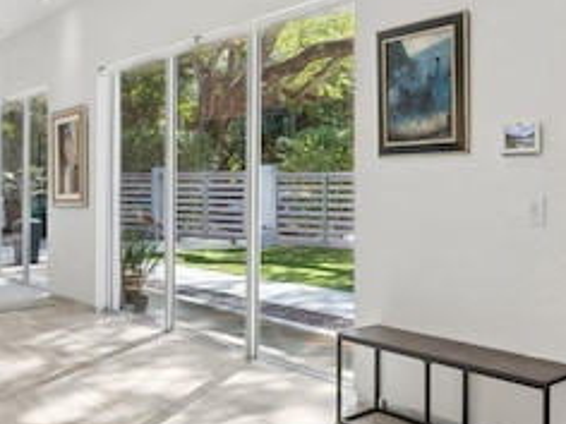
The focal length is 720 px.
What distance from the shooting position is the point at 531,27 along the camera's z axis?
9.88ft

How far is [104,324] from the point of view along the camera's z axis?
21.0 ft

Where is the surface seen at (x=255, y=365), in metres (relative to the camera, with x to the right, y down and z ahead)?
(-0.17, 1.02, 4.88)

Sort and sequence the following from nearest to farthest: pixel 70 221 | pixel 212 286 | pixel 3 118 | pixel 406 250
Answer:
pixel 406 250 → pixel 212 286 → pixel 70 221 → pixel 3 118

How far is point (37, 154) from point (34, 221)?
90 cm

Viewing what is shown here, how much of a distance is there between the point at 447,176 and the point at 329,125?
3.61 ft

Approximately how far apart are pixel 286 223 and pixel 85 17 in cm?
374

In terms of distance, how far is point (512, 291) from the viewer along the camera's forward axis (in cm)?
314

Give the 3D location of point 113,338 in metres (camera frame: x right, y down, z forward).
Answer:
(-1.30, 0.99, 5.81)

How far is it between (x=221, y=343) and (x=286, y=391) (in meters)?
1.23

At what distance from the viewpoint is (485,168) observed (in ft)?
10.6

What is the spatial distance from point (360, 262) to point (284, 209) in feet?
3.06

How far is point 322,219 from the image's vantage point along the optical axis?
446 centimetres

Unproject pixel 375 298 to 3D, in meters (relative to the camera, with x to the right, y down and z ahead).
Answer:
(0.51, 0.46, 3.90)

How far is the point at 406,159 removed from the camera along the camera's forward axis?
144 inches

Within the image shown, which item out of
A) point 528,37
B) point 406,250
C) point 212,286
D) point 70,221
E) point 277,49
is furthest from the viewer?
point 70,221

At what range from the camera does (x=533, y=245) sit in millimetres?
3035

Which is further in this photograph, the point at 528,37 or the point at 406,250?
the point at 406,250

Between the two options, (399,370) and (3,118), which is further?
(3,118)

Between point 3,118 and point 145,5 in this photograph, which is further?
point 3,118

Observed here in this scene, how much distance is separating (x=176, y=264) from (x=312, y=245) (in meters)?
1.84

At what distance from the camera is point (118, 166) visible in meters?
6.93

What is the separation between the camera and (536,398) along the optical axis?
306cm
